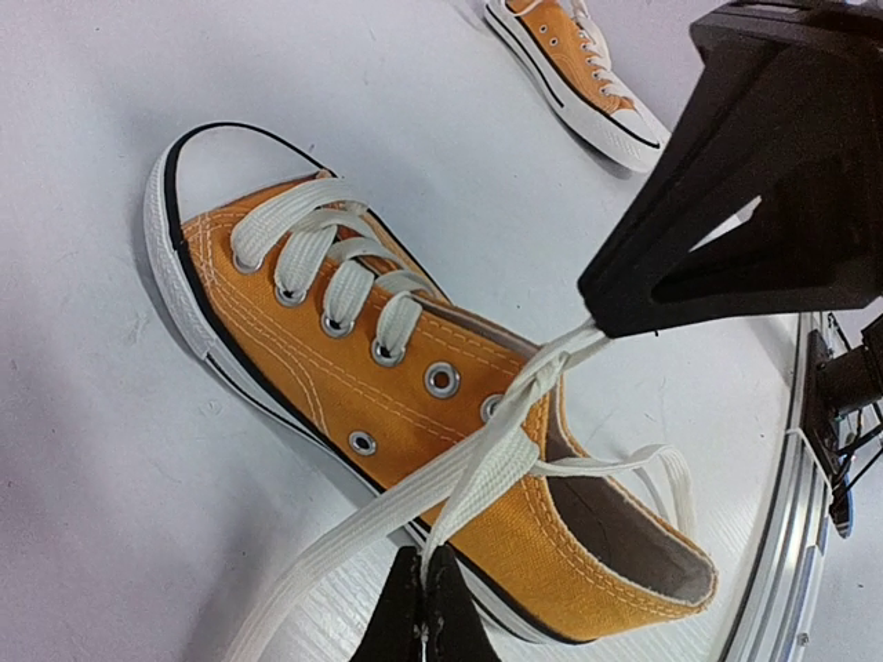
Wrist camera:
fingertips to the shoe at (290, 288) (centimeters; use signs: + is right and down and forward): (-4, -4, 6)
